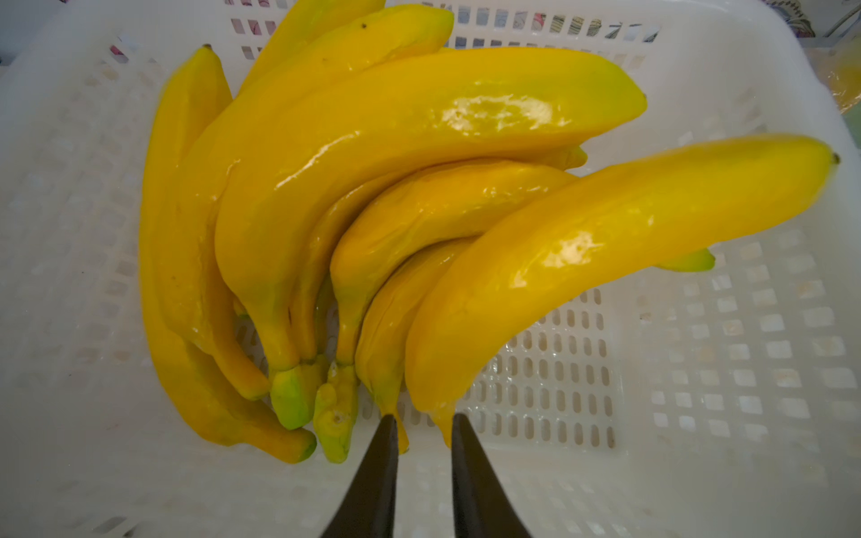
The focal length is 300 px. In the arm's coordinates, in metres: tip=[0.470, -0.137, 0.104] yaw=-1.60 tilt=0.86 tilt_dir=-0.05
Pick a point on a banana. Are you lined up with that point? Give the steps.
Banana: at (650, 210)
Where the gripper would land if it went straight down: (422, 414)
Offset right in the picture ≈ 0.074 m
Offset up in the picture ≈ 0.064 m
Picture right, in the arm's axes = (cos(yaw), sin(yaw)) = (cos(-1.60), sin(-1.60)) = (-0.029, -1.000)
Picture up, in the arm's axes = (-sin(yaw), cos(yaw)) = (1.000, -0.029)
Move = offset right · picture right + offset up · picture up = 0.074 · (-0.029, -1.000) + 0.064 · (1.000, -0.029) = (0.062, -0.076) m
Goal = tip + move = (0.470, -0.137) + (0.062, -0.076) = (0.532, -0.213) m
Distance to move = √(0.062² + (-0.076)²) = 0.098 m
Lined up (within 0.02 m)? 0.098 ≥ 0.02, so no
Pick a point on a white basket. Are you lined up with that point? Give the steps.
White basket: at (665, 413)
Where the gripper would land if it went straight down: (422, 414)
Offset right in the picture ≈ 0.131 m
Offset up in the picture ≈ 0.002 m
Picture right, in the arm's axes = (cos(yaw), sin(yaw)) = (cos(-1.60), sin(-1.60)) = (-0.029, -1.000)
Picture up, in the arm's axes = (-sin(yaw), cos(yaw)) = (1.000, -0.029)
Move = offset right · picture right + offset up · picture up = 0.131 · (-0.029, -1.000) + 0.002 · (1.000, -0.029) = (-0.002, -0.131) m
Goal = tip + move = (0.470, -0.137) + (-0.002, -0.131) = (0.468, -0.268) m
Distance to move = √((-0.002)² + (-0.131)²) = 0.131 m
Lined up (within 0.02 m)? 0.131 ≥ 0.02, so no
